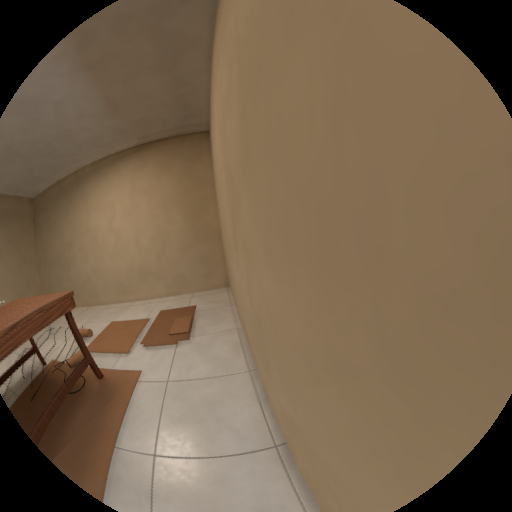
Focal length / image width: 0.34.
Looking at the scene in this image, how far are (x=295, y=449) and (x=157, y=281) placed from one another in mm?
2982

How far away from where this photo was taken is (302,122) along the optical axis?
122mm

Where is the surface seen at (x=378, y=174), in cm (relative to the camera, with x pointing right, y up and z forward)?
(6.6, 4.4, 7.1)

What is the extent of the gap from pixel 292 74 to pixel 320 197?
13.5cm

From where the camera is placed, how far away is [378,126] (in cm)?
5.8

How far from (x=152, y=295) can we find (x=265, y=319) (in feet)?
9.675

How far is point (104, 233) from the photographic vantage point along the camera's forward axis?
7.587ft

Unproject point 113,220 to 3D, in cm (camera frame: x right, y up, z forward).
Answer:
(-251.8, 62.7, 233.5)

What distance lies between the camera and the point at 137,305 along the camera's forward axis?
2.401m

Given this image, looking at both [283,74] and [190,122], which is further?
[190,122]

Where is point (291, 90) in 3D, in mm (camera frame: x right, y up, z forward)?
(35, 165, 117)

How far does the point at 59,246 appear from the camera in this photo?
2.004 meters

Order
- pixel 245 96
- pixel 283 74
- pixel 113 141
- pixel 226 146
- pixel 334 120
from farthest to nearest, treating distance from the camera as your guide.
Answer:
pixel 113 141 > pixel 226 146 > pixel 245 96 > pixel 283 74 > pixel 334 120

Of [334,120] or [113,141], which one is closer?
[334,120]

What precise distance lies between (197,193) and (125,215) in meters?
1.359

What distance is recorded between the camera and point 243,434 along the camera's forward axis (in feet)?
1.750

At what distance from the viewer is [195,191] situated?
2.635m

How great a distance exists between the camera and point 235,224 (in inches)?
27.91

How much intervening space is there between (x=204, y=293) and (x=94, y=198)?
281.9 centimetres

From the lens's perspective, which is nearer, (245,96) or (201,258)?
(245,96)

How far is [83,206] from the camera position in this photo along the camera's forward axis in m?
2.103

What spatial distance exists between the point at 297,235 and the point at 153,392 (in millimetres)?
1329

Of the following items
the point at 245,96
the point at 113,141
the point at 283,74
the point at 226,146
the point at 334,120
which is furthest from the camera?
the point at 113,141
